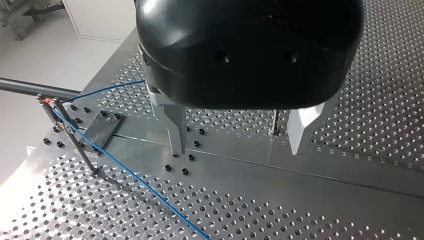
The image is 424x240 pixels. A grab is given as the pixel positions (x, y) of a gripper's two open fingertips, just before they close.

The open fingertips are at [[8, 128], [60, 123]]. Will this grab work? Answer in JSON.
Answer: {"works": false, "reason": "finger_hits_object"}

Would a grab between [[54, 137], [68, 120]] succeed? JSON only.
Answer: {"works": false, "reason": "finger_hits_object"}

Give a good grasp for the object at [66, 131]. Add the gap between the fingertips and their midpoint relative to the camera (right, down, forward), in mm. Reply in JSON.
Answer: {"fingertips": [[50, 124], [72, 108]], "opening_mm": 35, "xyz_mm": [-202, -14, 404]}

